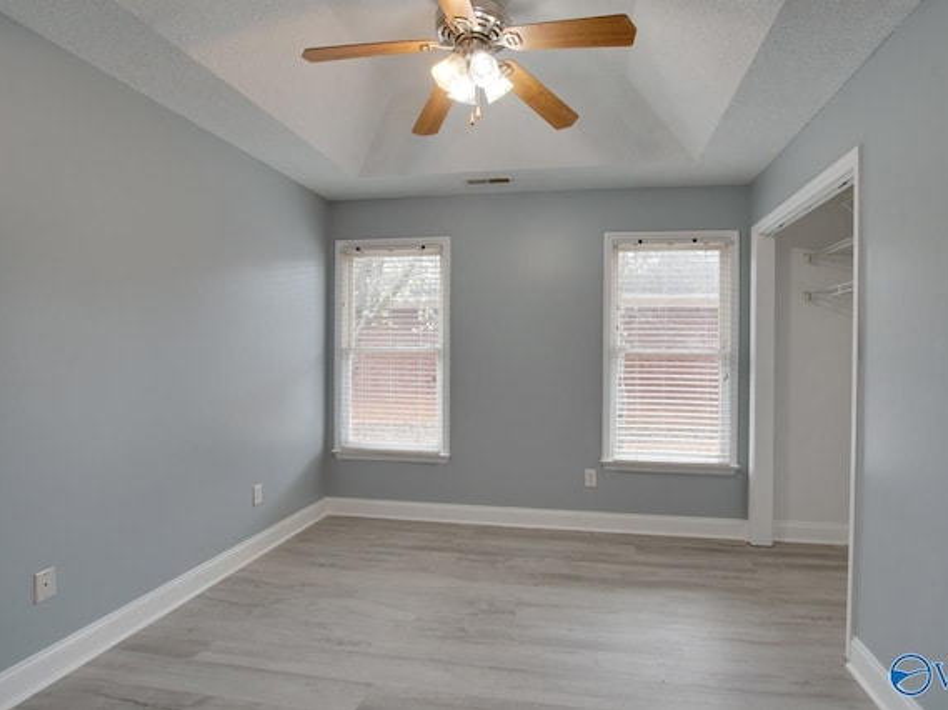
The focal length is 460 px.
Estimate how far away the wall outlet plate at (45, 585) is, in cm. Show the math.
Edge pixels: (45, 568), (44, 601)
True span ~ 13.0 cm
Span in the image = sqrt((45 - 44)**2 + (601 - 568)**2) = 33 px
Depth = focal length * true span / span in the image = 460 * 13.0 / 33 = 181.2 cm
